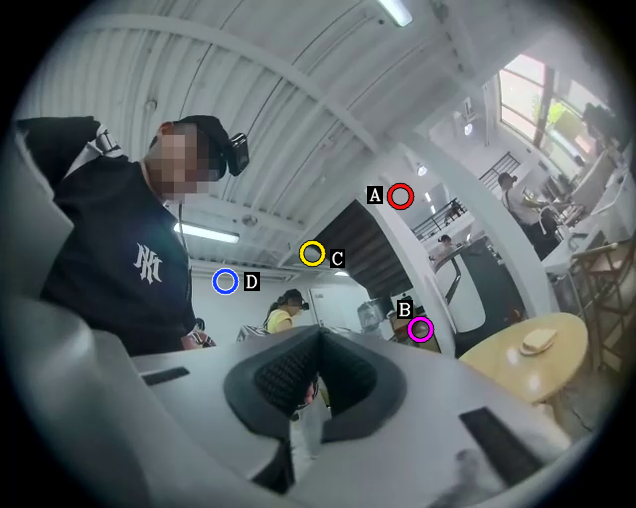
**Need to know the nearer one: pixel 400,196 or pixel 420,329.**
Pixel 420,329.

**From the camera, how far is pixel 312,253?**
3.19 m.

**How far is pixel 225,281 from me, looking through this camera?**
2.74 m.

